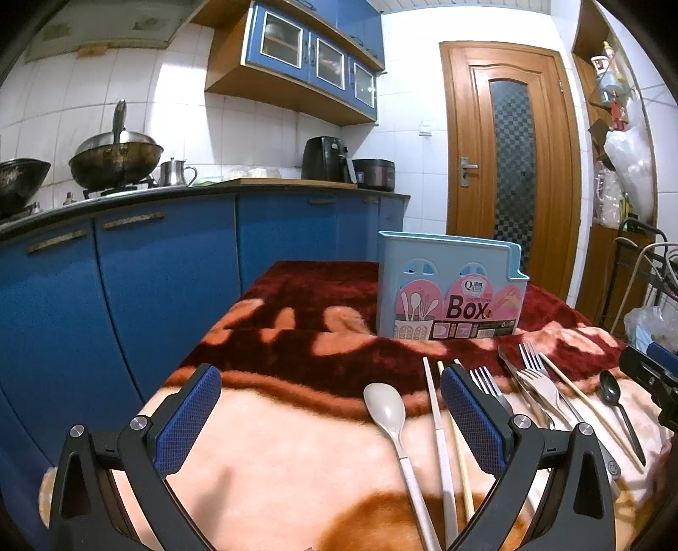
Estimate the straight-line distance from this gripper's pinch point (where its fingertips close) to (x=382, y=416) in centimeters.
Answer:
6.9

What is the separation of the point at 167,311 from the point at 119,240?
0.211 metres

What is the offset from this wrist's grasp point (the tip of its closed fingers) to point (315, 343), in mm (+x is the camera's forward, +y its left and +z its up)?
(128, 17, -18)

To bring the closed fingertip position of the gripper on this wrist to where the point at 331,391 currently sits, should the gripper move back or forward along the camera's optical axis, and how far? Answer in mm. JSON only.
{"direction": "forward", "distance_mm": 64}

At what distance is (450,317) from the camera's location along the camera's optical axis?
0.866ft

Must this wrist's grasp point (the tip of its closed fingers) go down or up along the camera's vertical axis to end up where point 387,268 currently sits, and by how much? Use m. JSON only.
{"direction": "up", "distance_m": 0.057}

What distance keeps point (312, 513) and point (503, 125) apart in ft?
5.778

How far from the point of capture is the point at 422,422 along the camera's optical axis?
16.0 cm

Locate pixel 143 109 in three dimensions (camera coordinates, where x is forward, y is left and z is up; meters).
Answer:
(0.646, 0.761, 0.727)

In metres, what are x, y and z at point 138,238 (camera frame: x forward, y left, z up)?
(0.443, 0.421, 0.112)

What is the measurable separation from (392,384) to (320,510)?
0.396 feet

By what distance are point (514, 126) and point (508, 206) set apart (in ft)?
1.657

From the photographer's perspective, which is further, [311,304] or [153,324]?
[153,324]

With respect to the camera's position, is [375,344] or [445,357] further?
[375,344]

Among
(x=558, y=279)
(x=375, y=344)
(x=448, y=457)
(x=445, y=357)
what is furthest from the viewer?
(x=558, y=279)

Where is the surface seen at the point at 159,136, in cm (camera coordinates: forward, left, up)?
(75.4, 70.7, 62.8)

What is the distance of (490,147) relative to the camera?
115.8 centimetres

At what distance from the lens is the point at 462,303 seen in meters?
0.258

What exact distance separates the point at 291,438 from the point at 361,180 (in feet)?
4.885

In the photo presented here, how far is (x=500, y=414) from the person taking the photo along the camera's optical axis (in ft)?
0.219

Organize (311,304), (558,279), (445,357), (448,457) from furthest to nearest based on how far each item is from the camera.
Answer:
(558,279) > (311,304) > (445,357) > (448,457)

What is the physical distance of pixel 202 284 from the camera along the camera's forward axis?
0.610 m

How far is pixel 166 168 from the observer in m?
0.764

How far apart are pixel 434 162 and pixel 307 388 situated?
161.6 cm

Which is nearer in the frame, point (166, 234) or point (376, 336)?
point (376, 336)

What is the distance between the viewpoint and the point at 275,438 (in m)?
0.147

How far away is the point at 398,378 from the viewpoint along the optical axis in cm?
20.6
